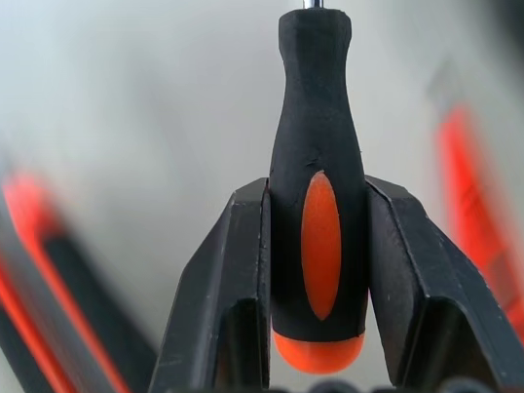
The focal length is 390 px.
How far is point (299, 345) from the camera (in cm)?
8.1
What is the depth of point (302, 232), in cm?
7.8
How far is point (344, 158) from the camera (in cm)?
7.9
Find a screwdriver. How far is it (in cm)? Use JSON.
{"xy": [317, 189], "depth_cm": 7.8}
